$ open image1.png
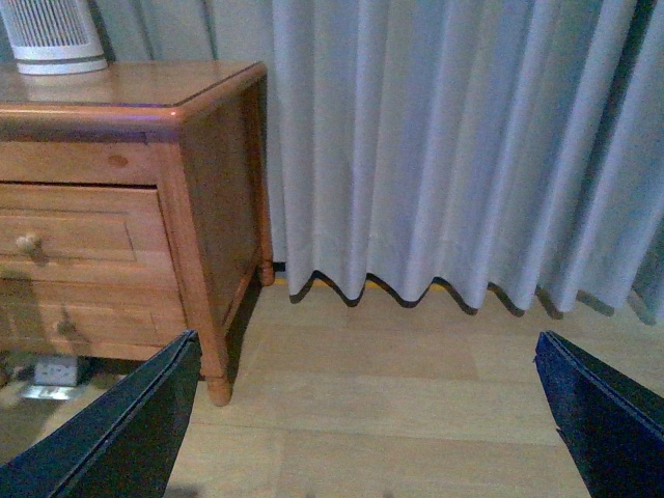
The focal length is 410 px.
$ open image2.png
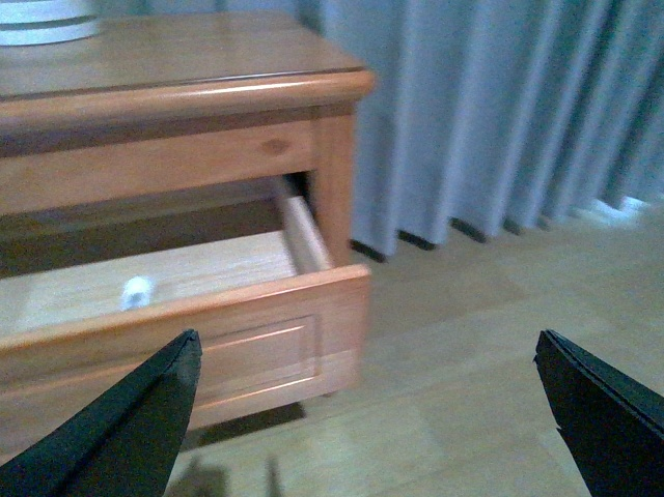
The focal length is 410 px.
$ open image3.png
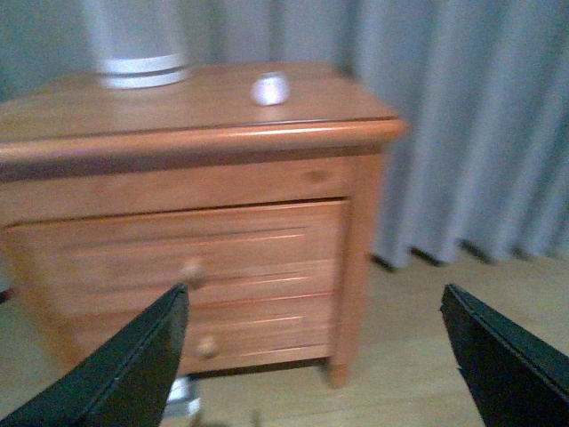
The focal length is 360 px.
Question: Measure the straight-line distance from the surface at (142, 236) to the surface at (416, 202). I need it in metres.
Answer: 0.63

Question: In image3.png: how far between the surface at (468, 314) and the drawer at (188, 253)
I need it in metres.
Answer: 0.39

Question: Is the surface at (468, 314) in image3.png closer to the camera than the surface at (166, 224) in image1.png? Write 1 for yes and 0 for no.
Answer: 1

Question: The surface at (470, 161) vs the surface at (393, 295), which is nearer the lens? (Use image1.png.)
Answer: surface at (470, 161)

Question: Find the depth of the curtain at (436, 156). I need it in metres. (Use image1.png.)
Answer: 0.77

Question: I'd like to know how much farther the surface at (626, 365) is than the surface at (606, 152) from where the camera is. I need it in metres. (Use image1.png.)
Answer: 0.11

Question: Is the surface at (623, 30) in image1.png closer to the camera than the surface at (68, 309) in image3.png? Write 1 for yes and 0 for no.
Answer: 0

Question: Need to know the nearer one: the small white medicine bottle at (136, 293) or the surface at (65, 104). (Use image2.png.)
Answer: surface at (65, 104)

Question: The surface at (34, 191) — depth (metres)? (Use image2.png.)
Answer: 0.34

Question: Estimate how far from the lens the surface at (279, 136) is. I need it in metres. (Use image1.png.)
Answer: 0.79

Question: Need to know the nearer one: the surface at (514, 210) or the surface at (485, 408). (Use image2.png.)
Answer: surface at (485, 408)

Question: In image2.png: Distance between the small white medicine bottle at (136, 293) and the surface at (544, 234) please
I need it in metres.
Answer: 0.97

